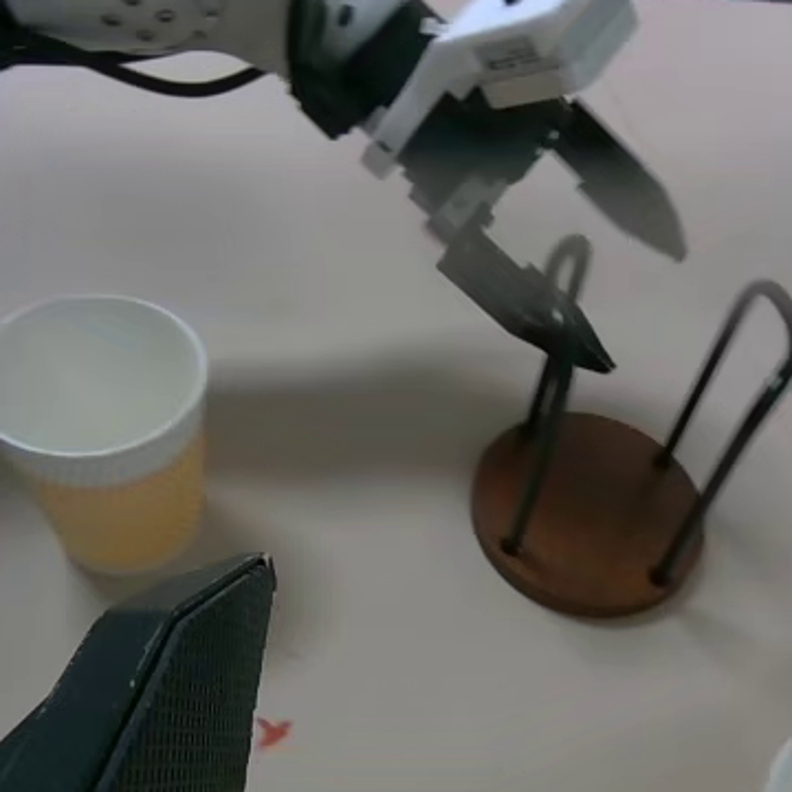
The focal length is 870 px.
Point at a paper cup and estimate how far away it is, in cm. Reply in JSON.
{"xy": [84, 388], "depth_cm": 31.0}
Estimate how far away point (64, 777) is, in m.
0.060
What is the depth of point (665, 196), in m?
0.338
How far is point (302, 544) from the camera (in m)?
0.347
